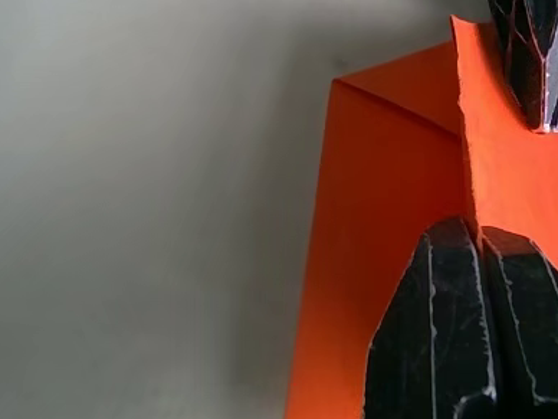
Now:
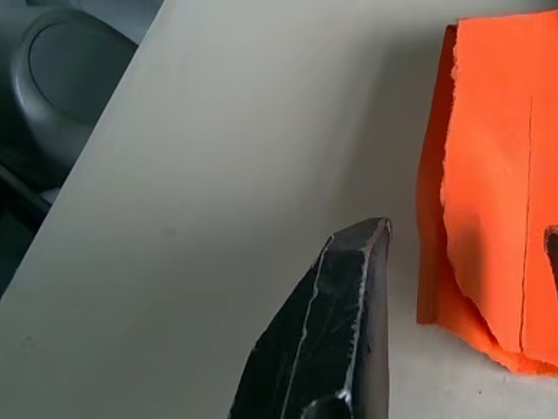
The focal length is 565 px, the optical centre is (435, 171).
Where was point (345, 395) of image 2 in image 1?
on the gripper
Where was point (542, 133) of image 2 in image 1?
moved
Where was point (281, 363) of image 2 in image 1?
on the gripper
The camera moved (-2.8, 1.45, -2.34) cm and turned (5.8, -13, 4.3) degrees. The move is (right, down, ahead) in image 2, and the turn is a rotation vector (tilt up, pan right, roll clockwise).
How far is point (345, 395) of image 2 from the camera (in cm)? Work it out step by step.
In image 1: it moves with the camera, so can't triangulate
Estimated depth ≈ 5.9 cm
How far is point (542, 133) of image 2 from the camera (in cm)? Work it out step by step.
In image 1: it moved, so can't triangulate
Estimated depth ≈ 15.0 cm
